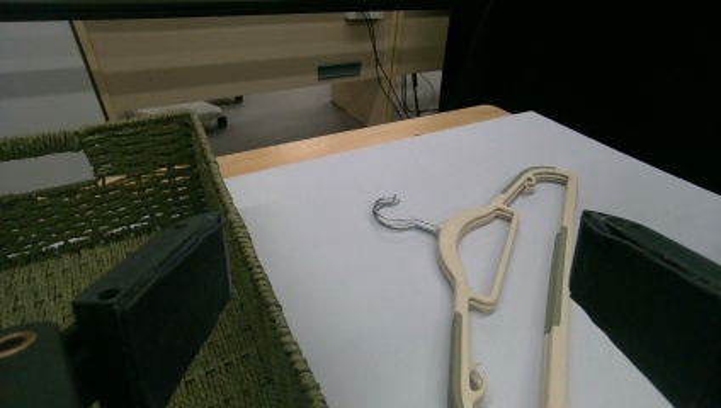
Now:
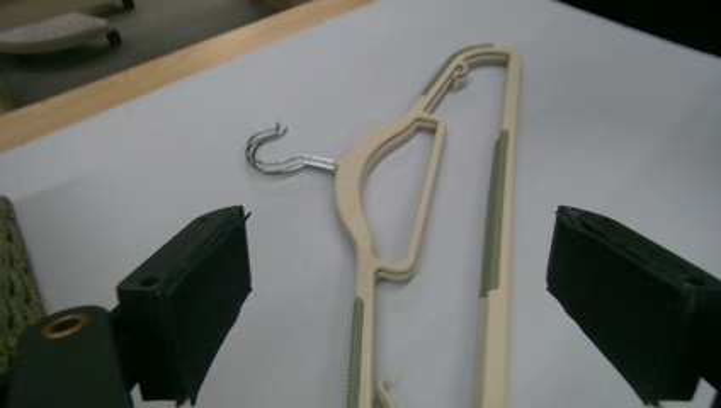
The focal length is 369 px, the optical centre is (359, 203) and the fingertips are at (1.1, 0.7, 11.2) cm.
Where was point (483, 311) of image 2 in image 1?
[548, 341]
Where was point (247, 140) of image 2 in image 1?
[375, 201]
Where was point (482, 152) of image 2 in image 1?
[546, 239]
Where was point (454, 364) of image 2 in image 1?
[526, 372]
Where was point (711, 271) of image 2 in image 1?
out of view
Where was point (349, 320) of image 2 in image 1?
[449, 329]
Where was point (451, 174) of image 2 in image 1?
[522, 250]
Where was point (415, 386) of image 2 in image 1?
[497, 381]
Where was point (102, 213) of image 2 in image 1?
[273, 231]
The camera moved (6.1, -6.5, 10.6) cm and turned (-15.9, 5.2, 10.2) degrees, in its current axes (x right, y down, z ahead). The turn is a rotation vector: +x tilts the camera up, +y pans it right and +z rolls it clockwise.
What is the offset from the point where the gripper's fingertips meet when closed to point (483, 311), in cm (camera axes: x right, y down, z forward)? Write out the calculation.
Same point in image 1: (548, 341)
Lens distortion: small
Corrected for the turn = (548, 341) rotated by (15.9, -5.2, -10.2) degrees = (510, 201)
Parallax in y = 201 - 311 = -110 px
Pixels from centre = 201 - 203 = -2 px
Depth = (focal length * move down - pixels from centre * move ahead) / parallax = (369 * (-6.5) - (-2) * 10.6) / (-110) = (-2398.5 - (-21.2)) / (-110) = -2377.3 / (-110) = 21.6 cm
Right of the camera = (x - centre x) * depth / focal length = (483 - 359) * 21.6 / 369 = 7.3 cm
Down from the camera = (y - centre y) * depth / focal length = (311 - 203) * 21.6 / 369 = 6.3 cm
Offset = (right, down, depth) - fingertips = (7.3, 6.3, 21.6) - (1.1, 0.7, 11.2) = (6.2, 5.6, 10.4) cm
Between the fingers? no
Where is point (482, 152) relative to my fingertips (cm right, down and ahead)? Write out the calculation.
Same point in image 1: (546, 239)
Lens distortion: small
Corrected for the turn = (546, 239) rotated by (15.9, -5.2, -10.2) degrees = (504, 106)
Parallax in y = 106 - 152 = -46 px
Pixels from centre = 106 - 203 = -97 px
Depth = (focal length * move down - pixels from centre * move ahead) / parallax = (369 * (-6.5) - (-97) * 10.6) / (-46) = (-2398.5 - (-1028.2)) / (-46) = -1370.3 / (-46) = 29.8 cm
Right of the camera = (x - centre x) * depth / focal length = (482 - 359) * 29.8 / 369 = 9.9 cm
Down from the camera = (y - centre y) * depth / focal length = (152 - 203) * 29.8 / 369 = -4.1 cm
Offset = (right, down, depth) - fingertips = (9.9, -4.1, 29.8) - (1.1, 0.7, 11.2) = (8.8, -4.8, 18.6) cm
Between the fingers? no
